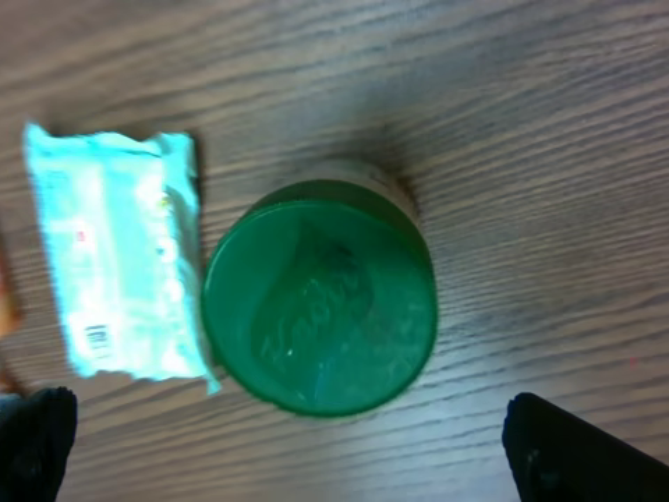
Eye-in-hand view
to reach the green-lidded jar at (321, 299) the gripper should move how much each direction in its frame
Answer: 0.8 centimeters right, then 1.0 centimeters up, then 3.1 centimeters forward
